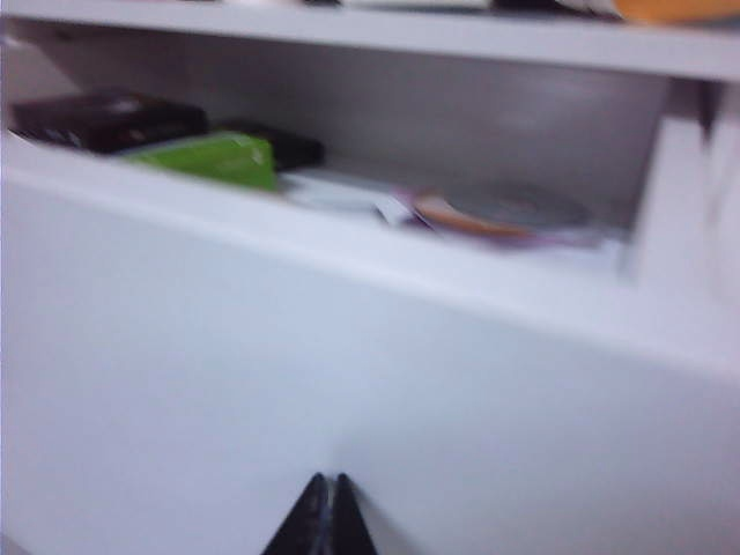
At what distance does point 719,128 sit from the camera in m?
0.251

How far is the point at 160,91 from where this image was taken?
603 mm

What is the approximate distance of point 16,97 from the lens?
48.0 centimetres

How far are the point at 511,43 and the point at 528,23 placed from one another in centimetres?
1.6

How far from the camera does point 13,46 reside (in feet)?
1.538

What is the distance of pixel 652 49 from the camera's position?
0.249 m

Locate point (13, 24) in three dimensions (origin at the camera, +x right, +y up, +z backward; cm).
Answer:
(-32.6, 22.5, -46.9)

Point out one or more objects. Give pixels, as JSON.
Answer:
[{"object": "dark box", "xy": [110, 119]}, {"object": "flat round disc", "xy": [503, 212]}, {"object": "green packet", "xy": [214, 158]}]

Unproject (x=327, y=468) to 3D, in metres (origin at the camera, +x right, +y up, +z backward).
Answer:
(-0.010, -0.039, -0.108)

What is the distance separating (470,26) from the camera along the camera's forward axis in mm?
281

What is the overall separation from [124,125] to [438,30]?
266mm

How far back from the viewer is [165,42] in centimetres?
59.5

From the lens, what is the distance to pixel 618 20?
32.9 cm
